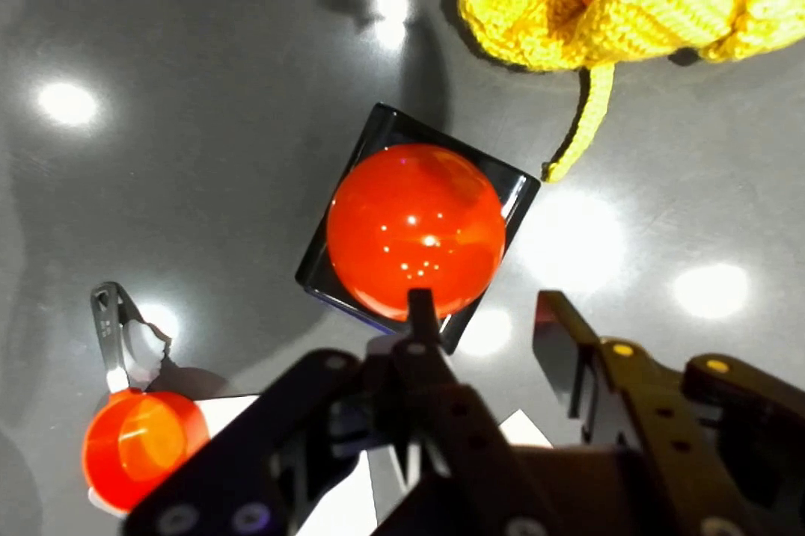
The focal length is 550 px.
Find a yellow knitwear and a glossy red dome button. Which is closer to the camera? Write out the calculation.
Yellow knitwear: at (542, 34), depth: about 31.2 cm
Glossy red dome button: at (415, 221), depth: about 25.3 cm
Depths: 25.3 < 31.2
Answer: glossy red dome button
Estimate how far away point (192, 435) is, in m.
0.373
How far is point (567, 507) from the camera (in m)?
0.083
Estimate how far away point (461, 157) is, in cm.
27.6
